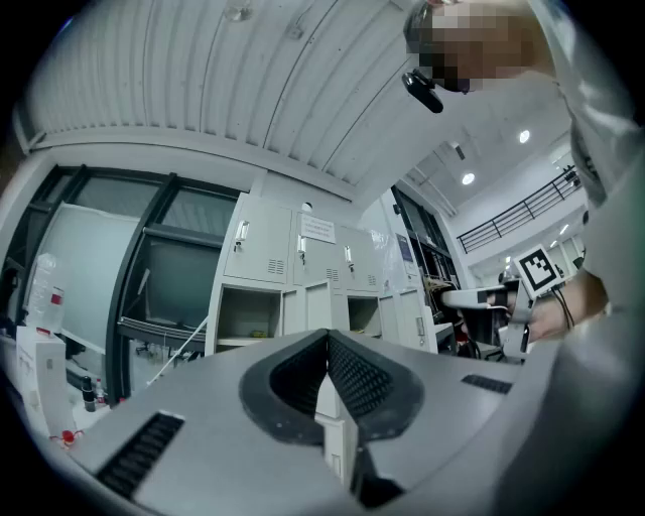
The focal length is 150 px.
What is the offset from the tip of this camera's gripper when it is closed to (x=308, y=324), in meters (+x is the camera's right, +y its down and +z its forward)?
(-0.065, 0.176, 0.382)

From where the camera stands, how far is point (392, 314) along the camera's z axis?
2.644 ft

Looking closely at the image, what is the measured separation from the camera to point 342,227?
966 mm

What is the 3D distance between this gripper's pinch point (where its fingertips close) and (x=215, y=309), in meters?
0.57

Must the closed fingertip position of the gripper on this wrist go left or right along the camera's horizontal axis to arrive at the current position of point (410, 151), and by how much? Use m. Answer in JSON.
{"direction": "right", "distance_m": 0.827}

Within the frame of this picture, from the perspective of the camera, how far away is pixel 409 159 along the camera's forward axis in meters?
1.28

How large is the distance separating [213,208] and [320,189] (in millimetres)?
1262

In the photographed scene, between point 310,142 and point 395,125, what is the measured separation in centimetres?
88.2

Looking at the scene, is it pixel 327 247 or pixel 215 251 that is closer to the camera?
pixel 327 247

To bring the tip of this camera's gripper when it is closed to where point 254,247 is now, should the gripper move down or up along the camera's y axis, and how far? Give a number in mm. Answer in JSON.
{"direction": "up", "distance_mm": 95}

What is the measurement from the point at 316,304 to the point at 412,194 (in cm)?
530.5

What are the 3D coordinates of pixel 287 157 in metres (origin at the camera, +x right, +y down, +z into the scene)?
(-0.428, -1.123, 1.517)

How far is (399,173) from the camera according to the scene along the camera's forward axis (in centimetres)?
145.6

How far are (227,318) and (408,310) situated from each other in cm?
102.5

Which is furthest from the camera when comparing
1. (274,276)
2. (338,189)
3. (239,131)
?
(338,189)

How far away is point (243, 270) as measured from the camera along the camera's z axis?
57.4cm

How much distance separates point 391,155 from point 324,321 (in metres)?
1.70

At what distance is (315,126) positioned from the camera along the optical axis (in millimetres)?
1229

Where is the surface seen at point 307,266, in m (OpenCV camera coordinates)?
(-0.086, 0.047, 0.730)

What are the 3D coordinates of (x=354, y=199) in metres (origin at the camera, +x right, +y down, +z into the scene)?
(0.372, -0.753, 1.888)

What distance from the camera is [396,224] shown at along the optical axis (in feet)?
7.69

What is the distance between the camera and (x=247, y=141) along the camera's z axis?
1.28m

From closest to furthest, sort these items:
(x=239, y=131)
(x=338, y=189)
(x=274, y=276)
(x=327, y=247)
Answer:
1. (x=274, y=276)
2. (x=327, y=247)
3. (x=239, y=131)
4. (x=338, y=189)

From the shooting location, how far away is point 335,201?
1.80m

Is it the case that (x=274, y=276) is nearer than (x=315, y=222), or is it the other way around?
(x=274, y=276)

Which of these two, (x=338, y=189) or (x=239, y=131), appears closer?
(x=239, y=131)

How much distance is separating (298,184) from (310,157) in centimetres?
35.4
